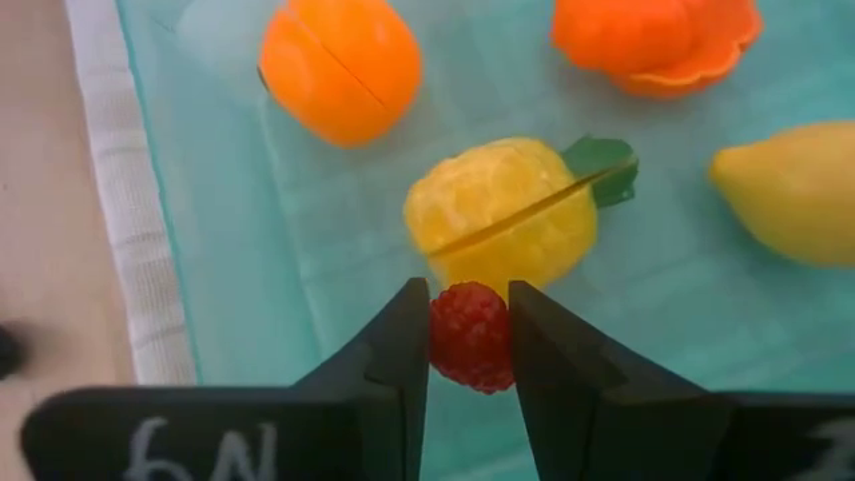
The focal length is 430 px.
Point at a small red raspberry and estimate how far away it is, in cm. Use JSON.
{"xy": [470, 333], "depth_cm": 9.9}
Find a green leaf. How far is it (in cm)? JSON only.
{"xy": [612, 171], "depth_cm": 14.4}
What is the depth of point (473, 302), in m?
0.103
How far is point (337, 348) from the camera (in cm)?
16.7
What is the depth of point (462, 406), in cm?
15.8
